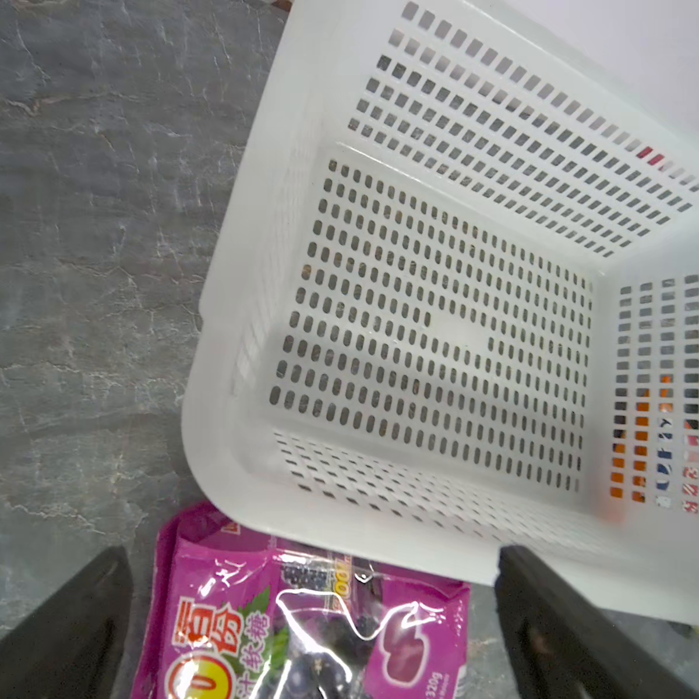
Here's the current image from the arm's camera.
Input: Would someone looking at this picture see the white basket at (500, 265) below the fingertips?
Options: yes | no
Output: no
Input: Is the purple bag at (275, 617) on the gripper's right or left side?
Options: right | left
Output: left
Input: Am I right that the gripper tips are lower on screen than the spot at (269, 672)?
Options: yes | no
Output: no
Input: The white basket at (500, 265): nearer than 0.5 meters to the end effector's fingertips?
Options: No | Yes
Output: Yes
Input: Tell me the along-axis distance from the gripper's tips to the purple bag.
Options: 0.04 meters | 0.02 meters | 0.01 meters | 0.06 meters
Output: 0.04 meters
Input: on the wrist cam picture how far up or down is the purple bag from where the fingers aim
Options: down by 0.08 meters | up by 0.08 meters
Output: down by 0.08 meters
